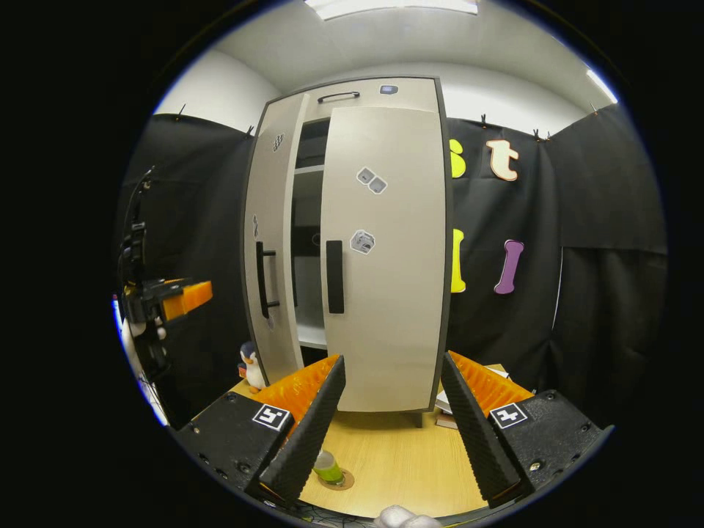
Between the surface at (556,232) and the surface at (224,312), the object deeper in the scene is the surface at (224,312).
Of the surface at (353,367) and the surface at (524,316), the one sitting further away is the surface at (524,316).
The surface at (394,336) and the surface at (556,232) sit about 107.2 cm from each other.
